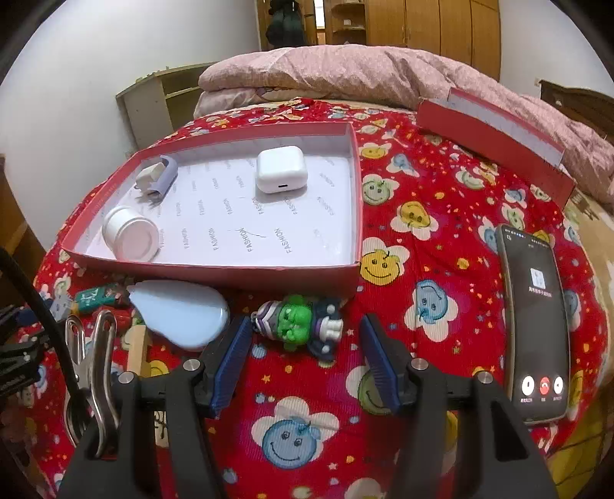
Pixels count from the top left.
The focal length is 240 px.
The point at [229, 221] sits 0.174 meters from the camera.
Depth comparison of the point at [401, 212] and the point at [407, 97]: the farther is the point at [407, 97].
The vector from the point at [276, 342] to the point at [407, 97] has a length of 0.706 meters.
The picture puts the point at [333, 448] at a depth of 0.084 meters.
The picture puts the point at [276, 342] at a depth of 0.120 meters.
From the viewpoint of this photo, the point at [381, 450] is 0.080 meters away.
